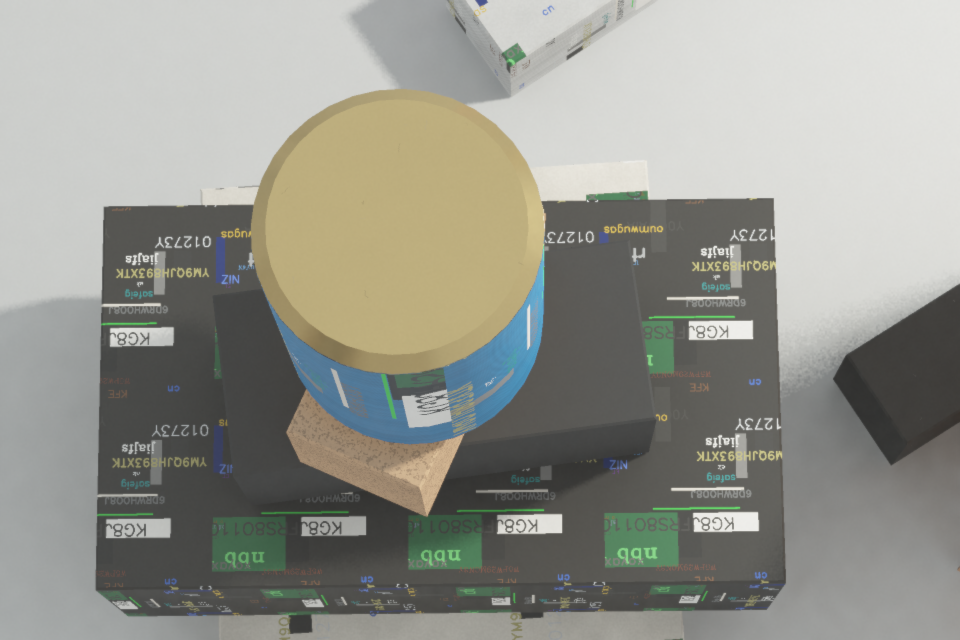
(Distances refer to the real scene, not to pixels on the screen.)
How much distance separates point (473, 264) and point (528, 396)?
0.163 metres

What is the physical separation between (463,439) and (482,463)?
1.49 inches

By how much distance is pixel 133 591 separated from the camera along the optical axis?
909 millimetres

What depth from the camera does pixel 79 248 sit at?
103.7 centimetres

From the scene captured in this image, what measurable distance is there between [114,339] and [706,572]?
0.209m

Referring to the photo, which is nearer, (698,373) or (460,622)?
(698,373)

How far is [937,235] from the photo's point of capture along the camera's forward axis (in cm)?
103.2

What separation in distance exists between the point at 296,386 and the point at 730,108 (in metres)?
0.260

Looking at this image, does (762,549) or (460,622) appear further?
(460,622)

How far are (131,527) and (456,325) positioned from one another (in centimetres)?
24.9

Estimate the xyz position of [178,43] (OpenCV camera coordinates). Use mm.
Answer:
(-114, -104, 1053)

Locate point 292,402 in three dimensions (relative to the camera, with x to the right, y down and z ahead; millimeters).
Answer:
(-57, 25, 856)

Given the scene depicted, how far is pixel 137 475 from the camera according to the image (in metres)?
0.912

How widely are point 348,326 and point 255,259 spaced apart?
30mm

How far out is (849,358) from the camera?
0.978 metres

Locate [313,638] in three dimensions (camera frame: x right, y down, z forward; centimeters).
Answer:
(-5.8, 11.1, 97.7)

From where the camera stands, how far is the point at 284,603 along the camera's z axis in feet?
3.101

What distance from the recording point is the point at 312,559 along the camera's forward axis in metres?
0.905

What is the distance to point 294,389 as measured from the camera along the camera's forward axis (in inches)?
33.72

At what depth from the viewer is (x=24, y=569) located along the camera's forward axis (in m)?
1.011
